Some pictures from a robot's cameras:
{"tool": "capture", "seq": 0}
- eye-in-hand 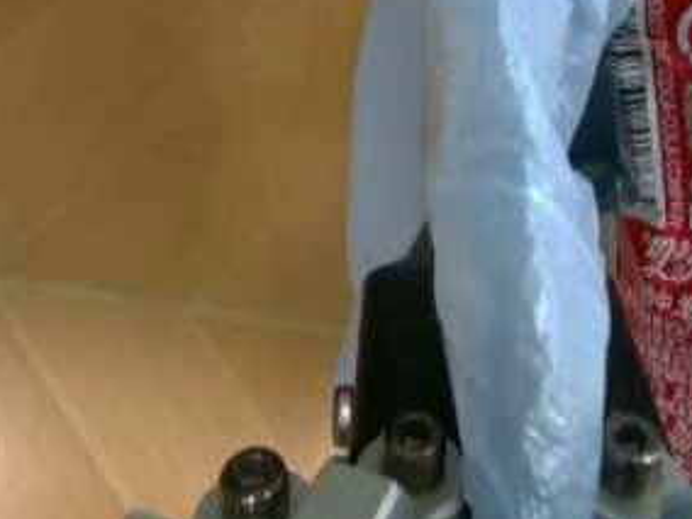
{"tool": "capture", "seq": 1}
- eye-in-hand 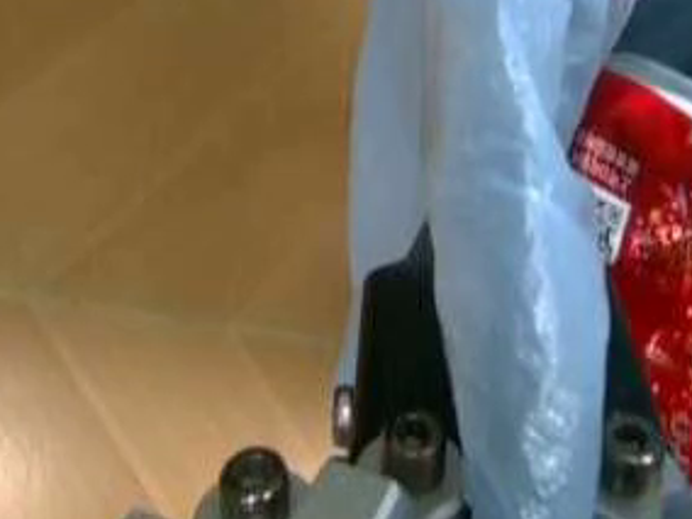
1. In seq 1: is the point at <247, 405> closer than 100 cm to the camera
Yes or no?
Yes
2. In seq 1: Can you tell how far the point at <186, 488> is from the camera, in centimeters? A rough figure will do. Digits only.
81
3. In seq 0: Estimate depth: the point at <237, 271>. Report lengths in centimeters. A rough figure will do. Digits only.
86
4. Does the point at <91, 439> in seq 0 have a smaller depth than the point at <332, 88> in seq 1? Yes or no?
Yes
